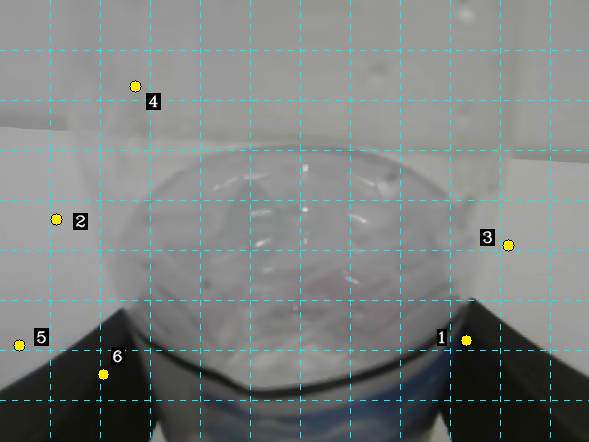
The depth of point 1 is 9.4 cm.
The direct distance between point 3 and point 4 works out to 28.6 cm.
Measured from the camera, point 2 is 30.8 cm away.
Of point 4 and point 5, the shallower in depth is point 5.
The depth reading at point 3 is 28.0 cm.
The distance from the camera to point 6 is 8.0 cm.
